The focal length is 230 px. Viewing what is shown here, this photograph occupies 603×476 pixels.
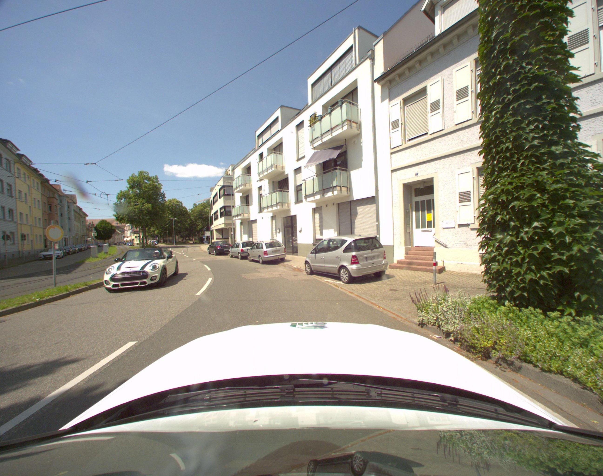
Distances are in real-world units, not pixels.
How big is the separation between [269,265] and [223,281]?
4.78 m

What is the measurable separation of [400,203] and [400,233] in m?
1.27

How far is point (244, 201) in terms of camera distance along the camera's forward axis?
89.4 ft

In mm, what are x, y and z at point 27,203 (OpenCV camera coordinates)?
(-42725, -5110, 34584)

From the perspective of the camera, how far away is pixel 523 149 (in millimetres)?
3060

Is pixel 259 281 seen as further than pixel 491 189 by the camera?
Yes

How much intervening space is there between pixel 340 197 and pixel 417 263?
224 inches

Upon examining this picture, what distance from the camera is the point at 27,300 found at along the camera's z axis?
20.3ft

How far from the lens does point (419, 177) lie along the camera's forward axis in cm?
921

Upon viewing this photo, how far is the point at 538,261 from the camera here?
2.90 m

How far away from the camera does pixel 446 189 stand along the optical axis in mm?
8345

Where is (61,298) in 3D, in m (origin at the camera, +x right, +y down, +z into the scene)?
(-7.56, 1.90, 7.00)

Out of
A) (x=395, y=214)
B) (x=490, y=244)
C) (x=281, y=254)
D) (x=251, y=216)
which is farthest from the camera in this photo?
(x=251, y=216)

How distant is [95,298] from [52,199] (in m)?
60.1

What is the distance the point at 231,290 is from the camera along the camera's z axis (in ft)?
22.2

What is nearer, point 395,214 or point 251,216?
point 395,214

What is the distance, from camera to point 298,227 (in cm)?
1673

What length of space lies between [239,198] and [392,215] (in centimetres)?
2101

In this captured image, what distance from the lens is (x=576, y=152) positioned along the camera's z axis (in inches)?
117

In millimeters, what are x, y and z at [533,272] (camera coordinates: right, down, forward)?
(2931, 461, 2907)

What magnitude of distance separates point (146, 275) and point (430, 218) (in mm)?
11119

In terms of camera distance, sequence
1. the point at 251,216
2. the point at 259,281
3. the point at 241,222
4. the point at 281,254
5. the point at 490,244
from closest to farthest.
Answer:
1. the point at 490,244
2. the point at 259,281
3. the point at 281,254
4. the point at 251,216
5. the point at 241,222

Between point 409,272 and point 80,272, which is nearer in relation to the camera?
point 409,272
